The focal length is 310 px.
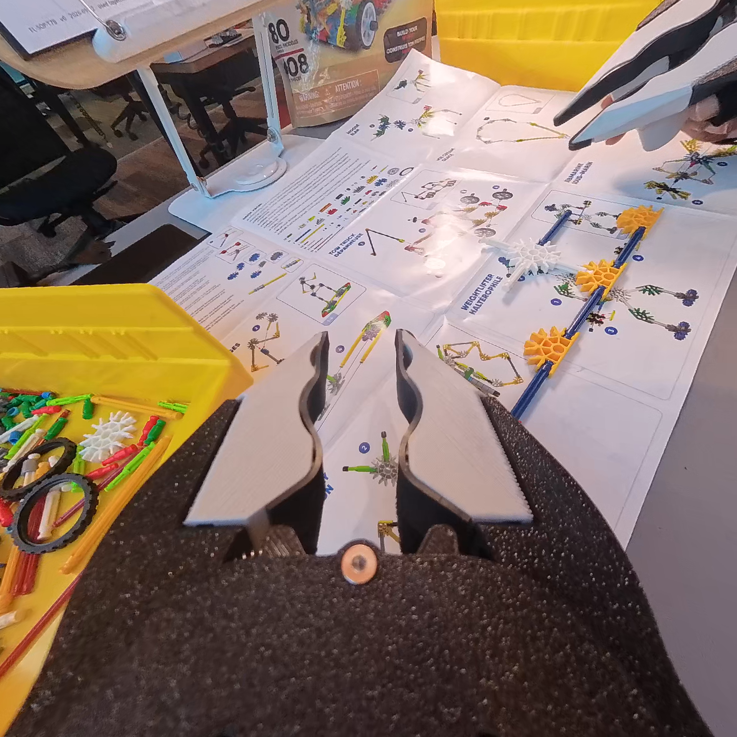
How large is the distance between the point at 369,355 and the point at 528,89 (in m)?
0.437

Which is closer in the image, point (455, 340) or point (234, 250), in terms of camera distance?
point (455, 340)

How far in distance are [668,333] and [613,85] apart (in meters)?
0.193

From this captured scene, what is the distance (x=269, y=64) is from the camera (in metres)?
0.367

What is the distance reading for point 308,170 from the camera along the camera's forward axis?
15.42 inches

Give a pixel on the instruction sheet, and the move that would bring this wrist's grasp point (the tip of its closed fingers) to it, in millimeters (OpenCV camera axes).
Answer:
(419, 255), offset (45, -87, 124)

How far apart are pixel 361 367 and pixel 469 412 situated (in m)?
0.135

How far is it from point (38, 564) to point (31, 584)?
0.41 inches

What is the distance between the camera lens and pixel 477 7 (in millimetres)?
391

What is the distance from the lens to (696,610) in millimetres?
125

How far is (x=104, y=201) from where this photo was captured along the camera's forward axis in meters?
2.336

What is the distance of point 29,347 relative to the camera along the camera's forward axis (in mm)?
208

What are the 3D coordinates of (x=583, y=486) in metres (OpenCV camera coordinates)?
(0.108, 0.060, 0.156)

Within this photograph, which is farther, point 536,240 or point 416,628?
point 536,240

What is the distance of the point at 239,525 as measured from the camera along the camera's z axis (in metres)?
0.062

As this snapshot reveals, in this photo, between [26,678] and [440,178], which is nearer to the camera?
[26,678]

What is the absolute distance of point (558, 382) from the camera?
0.617ft

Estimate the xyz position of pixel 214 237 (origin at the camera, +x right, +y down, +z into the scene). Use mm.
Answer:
(-176, -150, 354)
